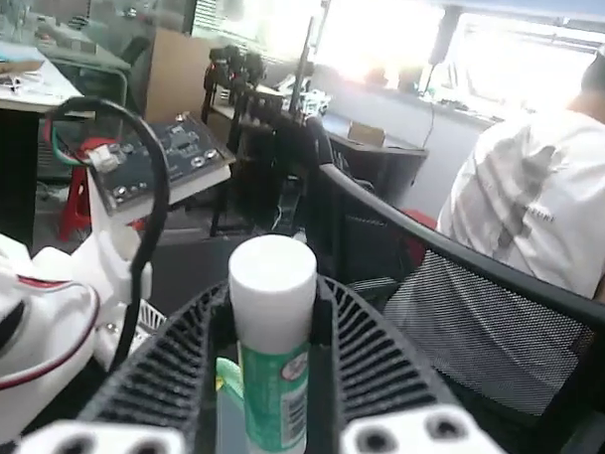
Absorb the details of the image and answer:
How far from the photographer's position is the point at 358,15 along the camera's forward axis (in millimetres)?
2470

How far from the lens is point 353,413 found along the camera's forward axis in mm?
81

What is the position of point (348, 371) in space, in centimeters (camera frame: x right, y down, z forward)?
(0.9, 2.9, 9.2)

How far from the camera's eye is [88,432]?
0.239 ft

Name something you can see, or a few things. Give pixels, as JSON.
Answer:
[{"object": "green label", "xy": [274, 362]}, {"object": "white shirt", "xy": [545, 224]}]

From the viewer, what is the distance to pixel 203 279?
2.165ft

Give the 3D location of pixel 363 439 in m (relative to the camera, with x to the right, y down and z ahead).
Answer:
(0.010, 0.035, 0.075)

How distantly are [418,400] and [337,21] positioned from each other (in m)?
2.739

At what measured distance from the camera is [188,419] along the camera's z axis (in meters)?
0.080

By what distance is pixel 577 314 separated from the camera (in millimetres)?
525

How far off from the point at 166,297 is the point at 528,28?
2.027m

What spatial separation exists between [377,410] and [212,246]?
2.272 feet

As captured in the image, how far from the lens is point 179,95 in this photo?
229.5cm

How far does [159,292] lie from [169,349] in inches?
21.24

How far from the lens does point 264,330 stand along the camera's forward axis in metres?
0.117
